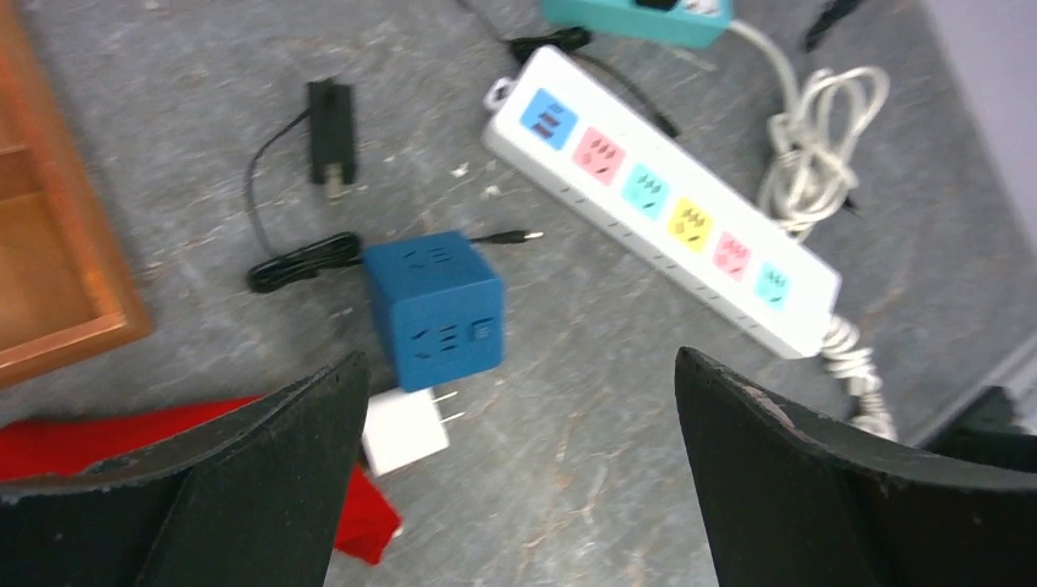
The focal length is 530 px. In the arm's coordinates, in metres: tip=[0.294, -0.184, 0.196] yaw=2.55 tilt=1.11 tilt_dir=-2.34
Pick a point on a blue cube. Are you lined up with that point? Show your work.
Blue cube: pixel (434, 305)
Where the gripper would land if it went straight down: (433, 380)
Error right in the picture ≈ -0.005 m
Error up in the picture ≈ 0.035 m
Picture right, in the arm's axes = (cos(yaw), sin(yaw)) = (cos(2.55), sin(2.55)) = (-0.830, 0.558)
Picture up, in the arm's axes = (-sin(yaw), cos(yaw)) = (-0.558, -0.830)
Move = error right × picture right + error up × picture up = -0.005 × (-0.830, 0.558) + 0.035 × (-0.558, -0.830) = (-0.015, -0.032) m
New position = tip + move = (0.294, -0.184) + (-0.015, -0.032) = (0.279, -0.216) m
Length of the move = √((-0.015)² + (-0.032)²) = 0.035 m
Lined up (within 0.02 m)? 0.035 ≥ 0.02, so no
